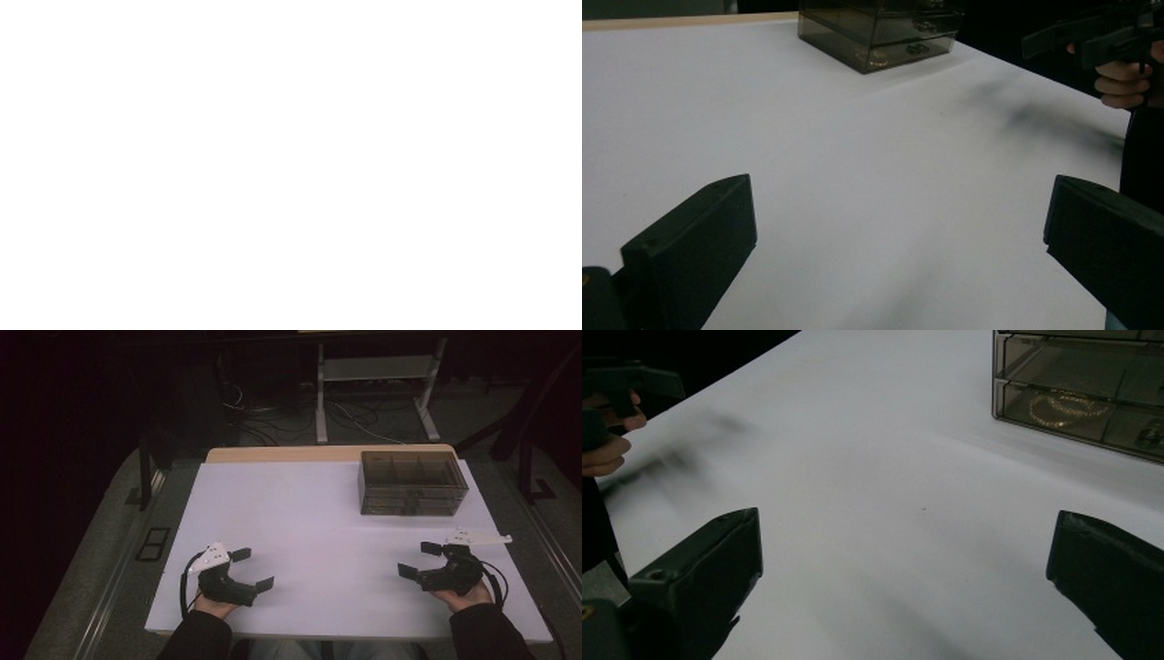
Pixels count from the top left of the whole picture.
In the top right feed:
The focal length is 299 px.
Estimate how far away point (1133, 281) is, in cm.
6.5
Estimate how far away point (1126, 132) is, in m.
0.42
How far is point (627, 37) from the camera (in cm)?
31.6
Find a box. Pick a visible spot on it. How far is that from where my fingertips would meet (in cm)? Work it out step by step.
Where the fingertips would meet: pixel (898, 185), depth ≈ 11.4 cm
Box: pixel (880, 30), depth ≈ 35.0 cm
Forward = object depth − fingertip depth = 35.0 − 11.4 = 23.6 cm
Right of the fingertips ≈ -0.1 cm
Down from the fingertips ≈ -16.5 cm
Total distance = √(forward² + right² + down²) = √(23.6² + (-0.1)² + (-16.5)²) = 28.8 cm
